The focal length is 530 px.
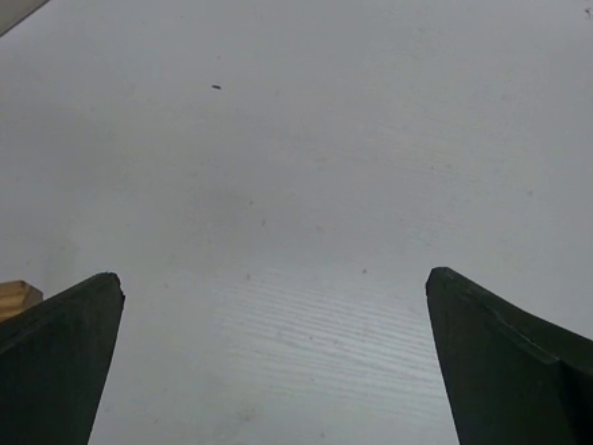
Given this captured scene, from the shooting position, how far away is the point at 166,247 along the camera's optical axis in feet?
1.309

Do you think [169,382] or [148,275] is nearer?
[169,382]

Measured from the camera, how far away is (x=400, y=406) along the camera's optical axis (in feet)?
1.219

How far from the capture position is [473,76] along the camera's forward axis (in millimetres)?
472

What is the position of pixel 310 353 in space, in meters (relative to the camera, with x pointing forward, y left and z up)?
(0.380, -0.010, -0.093)

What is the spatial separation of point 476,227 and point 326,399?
6.99 inches

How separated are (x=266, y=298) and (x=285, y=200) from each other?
0.079 meters

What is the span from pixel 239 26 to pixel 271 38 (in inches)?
1.24

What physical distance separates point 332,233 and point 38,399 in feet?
1.053

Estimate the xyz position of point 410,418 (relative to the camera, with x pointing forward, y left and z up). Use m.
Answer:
(0.370, -0.079, -0.135)

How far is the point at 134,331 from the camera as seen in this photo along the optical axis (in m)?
0.377

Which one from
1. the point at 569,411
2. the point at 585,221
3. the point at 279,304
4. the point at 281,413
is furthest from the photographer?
the point at 585,221

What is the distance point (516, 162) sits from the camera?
0.445m

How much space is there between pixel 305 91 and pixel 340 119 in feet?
0.130

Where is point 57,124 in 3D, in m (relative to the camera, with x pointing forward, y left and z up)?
(0.428, 0.194, 0.079)

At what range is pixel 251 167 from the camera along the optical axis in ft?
1.398

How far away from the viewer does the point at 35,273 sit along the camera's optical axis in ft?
1.267

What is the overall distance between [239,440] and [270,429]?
22mm

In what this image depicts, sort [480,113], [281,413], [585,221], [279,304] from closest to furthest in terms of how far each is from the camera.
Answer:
[281,413] → [279,304] → [585,221] → [480,113]

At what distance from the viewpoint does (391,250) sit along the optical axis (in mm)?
411

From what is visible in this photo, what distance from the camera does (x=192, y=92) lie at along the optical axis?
0.446 m

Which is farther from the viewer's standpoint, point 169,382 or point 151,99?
point 151,99

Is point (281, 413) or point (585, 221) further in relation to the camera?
point (585, 221)
